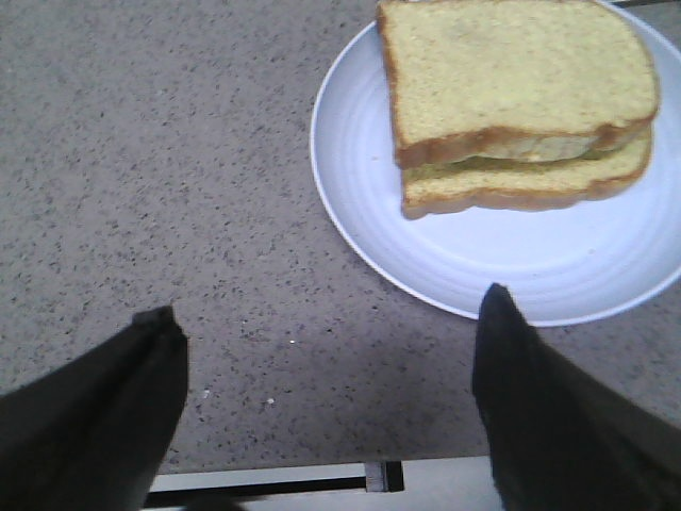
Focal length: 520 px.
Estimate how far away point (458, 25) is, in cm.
29.5
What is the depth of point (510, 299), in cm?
10.5
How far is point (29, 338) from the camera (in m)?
0.306
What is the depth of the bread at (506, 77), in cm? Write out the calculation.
Actual span ~ 14.0 cm
Edge pixels: (389, 84), (653, 70)
Apparent span = sqrt((653 - 389)**2 + (84 - 70)**2) = 264 px
Distance from the camera = focal length * actual span / apparent span = 520 * 14.0 / 264 = 27.6 cm
